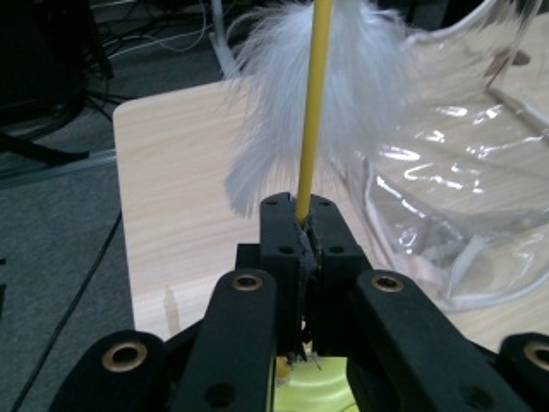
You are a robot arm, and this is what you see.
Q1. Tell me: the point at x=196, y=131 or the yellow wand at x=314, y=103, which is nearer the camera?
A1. the yellow wand at x=314, y=103

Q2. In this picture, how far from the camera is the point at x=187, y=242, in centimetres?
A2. 34.5 cm

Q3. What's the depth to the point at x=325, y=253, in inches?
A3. 3.2 in

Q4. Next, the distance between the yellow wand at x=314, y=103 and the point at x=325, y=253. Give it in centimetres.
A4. 3.4 cm

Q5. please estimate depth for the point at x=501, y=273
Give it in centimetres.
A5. 32.4 cm

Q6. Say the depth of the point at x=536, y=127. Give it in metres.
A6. 0.435 m

